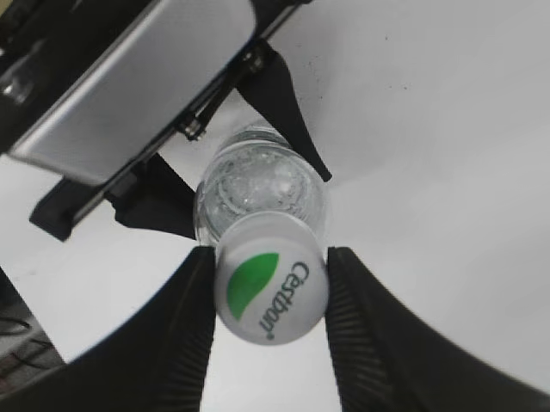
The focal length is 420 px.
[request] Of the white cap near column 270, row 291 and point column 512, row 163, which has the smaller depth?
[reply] The white cap near column 270, row 291
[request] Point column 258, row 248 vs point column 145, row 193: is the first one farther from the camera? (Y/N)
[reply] N
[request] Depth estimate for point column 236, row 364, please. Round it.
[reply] 0.32 m
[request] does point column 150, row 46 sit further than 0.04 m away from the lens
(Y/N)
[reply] Y
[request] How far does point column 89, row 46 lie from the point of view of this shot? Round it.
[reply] 0.10 m
